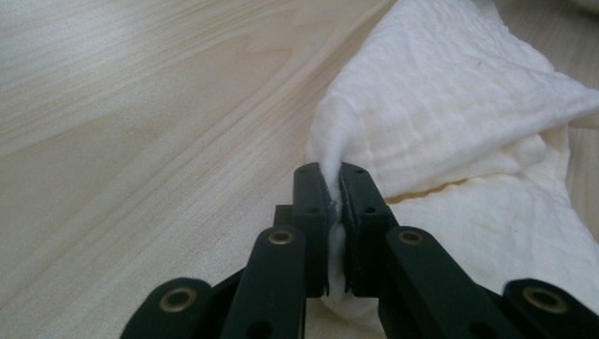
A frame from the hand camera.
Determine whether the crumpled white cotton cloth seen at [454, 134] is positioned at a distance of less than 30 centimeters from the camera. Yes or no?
Yes

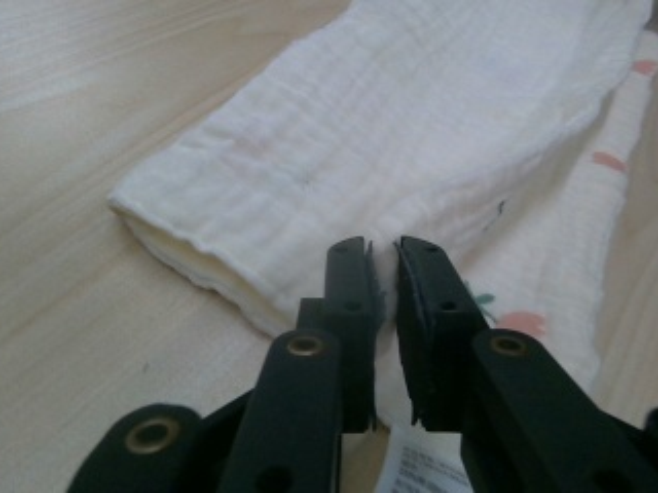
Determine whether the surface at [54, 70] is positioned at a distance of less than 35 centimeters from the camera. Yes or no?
Yes

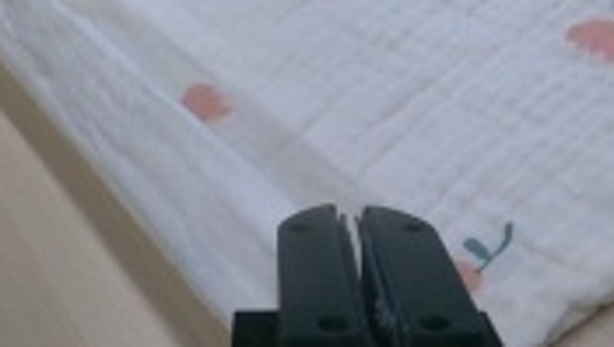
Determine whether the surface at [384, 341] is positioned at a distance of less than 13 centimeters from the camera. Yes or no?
Yes

